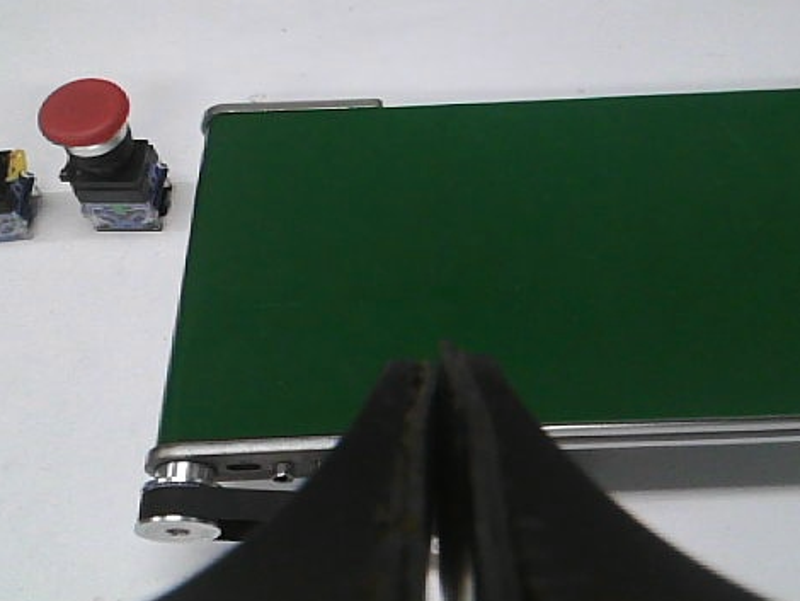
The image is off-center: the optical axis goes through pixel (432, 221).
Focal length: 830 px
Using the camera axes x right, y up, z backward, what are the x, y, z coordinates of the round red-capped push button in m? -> (-0.150, 0.047, -0.363)
